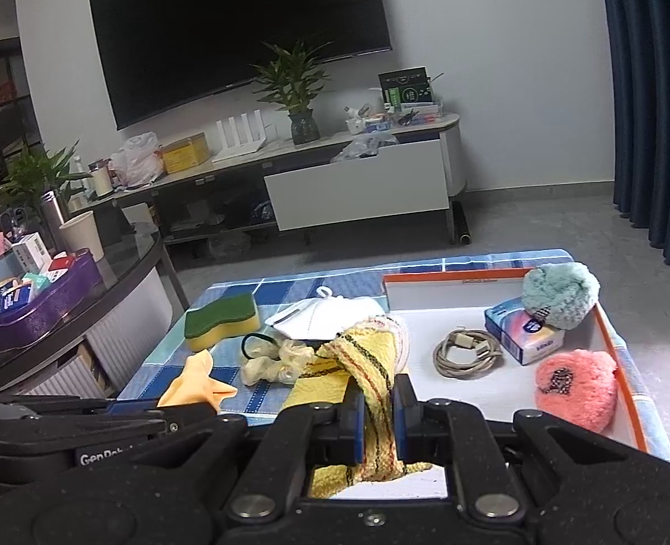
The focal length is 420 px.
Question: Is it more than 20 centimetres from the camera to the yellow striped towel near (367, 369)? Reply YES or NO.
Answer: NO

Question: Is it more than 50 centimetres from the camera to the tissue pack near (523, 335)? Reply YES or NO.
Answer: NO

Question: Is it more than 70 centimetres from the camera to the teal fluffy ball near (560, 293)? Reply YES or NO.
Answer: NO

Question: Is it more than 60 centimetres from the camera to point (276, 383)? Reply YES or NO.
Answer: NO

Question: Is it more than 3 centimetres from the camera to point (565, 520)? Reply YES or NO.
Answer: YES

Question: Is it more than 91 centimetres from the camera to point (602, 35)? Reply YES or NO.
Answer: YES

